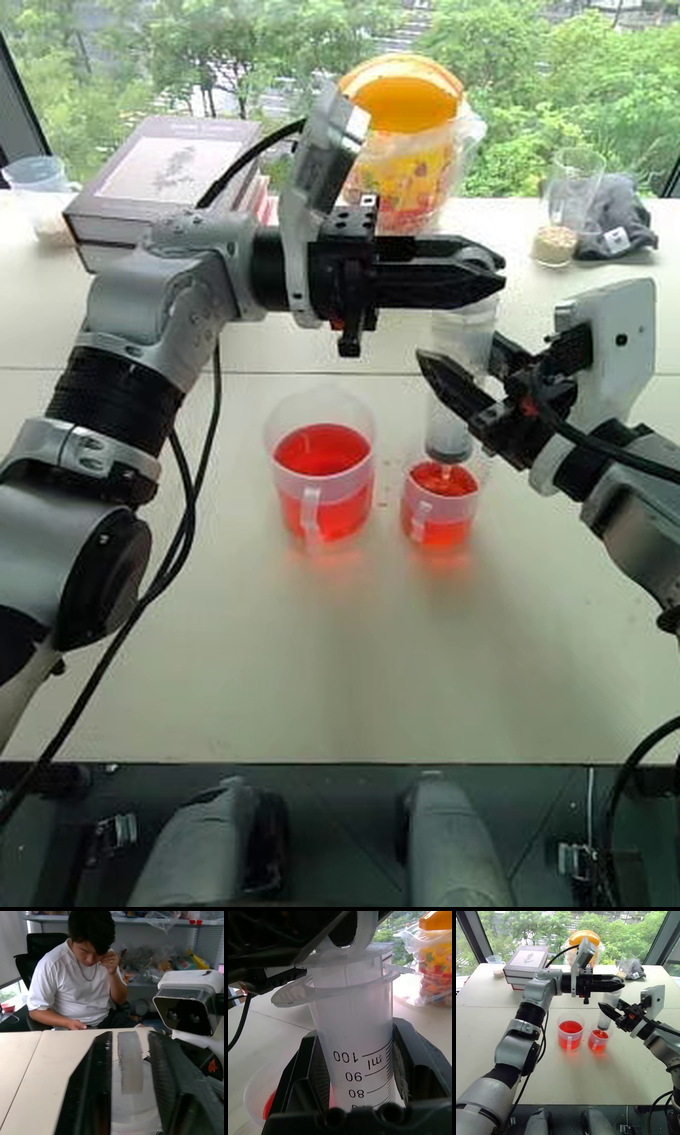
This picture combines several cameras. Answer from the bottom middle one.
Seen from the camera, which is farther off, pixel 304,1059 or pixel 287,974? My answer is pixel 287,974.
Let me know the depth of pixel 330,975. Close to 0.066m.
Need depth of the syringe barrel @ 354,1042 from the camera. 0.072m from the camera.
Distance, pixel 444,928 to the syringe barrel @ 354,1042? Around 0.365m.
Estimate the distance from the camera to pixel 430,935. Maybe 0.348m.
